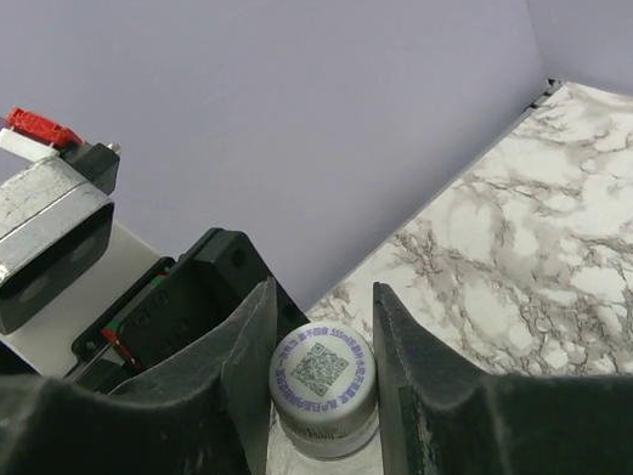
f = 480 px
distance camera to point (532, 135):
26.6 inches
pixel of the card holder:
not in the image
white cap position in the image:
(323, 384)
